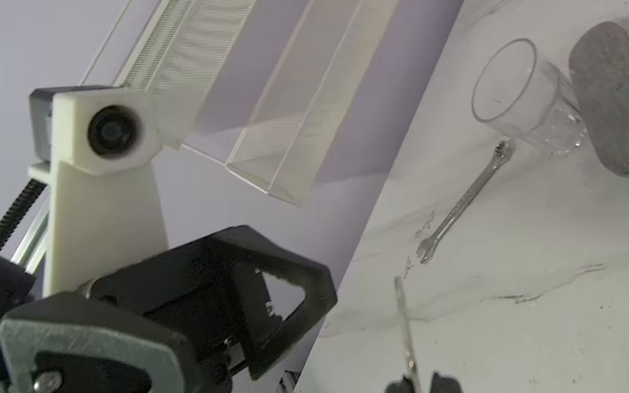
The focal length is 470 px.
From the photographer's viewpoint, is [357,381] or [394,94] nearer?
[357,381]

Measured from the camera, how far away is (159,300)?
227 millimetres

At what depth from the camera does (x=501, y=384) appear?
1.284 feet

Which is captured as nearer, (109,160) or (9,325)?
(9,325)

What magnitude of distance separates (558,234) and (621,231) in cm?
6.2

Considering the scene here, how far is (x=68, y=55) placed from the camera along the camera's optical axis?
673 millimetres

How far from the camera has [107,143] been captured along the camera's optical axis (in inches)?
8.76

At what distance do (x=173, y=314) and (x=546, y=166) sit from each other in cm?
35.7

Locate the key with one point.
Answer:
[404,324]

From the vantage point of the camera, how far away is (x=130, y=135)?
228mm

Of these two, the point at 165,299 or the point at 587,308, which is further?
the point at 587,308

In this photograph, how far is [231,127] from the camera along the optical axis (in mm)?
737

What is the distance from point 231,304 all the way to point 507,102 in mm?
328

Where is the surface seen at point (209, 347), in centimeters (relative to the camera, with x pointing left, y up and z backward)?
(4.5, -6.4, -24.4)

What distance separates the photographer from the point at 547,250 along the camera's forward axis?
392mm

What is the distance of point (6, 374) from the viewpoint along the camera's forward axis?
0.20 meters

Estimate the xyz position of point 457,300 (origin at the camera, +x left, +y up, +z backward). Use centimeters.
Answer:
(-15.3, -10.2, -48.6)

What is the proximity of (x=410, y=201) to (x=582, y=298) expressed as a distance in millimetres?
331
